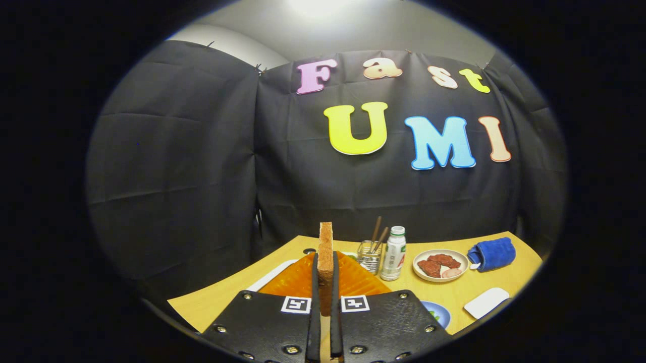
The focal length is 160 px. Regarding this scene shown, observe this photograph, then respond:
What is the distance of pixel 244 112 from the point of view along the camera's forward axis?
0.735 m

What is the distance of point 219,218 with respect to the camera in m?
0.628

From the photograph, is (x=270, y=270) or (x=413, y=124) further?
(x=413, y=124)

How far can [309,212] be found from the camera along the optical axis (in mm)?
781

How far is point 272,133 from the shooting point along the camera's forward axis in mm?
806

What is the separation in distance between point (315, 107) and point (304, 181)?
45.5 centimetres

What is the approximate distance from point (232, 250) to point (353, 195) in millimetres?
695

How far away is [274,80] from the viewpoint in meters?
0.805

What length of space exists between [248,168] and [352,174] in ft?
1.781

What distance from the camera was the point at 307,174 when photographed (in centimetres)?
77.1

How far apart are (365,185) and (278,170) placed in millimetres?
438

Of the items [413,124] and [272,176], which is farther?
[272,176]

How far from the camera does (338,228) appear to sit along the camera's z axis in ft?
2.447

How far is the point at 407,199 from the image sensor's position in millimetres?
672

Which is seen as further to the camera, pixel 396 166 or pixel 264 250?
pixel 264 250

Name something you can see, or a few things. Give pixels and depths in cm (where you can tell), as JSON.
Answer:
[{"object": "blue dish", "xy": [438, 313]}, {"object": "rolled blue cloth", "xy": [491, 253]}, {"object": "white bottle", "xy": [393, 254], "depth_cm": 36.1}, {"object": "tabletop", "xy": [227, 297]}, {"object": "orange tray", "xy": [353, 280]}]

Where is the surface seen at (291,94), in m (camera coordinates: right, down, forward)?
(-0.212, -0.610, 0.810)

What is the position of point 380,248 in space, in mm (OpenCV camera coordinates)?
(168, 238, 463)
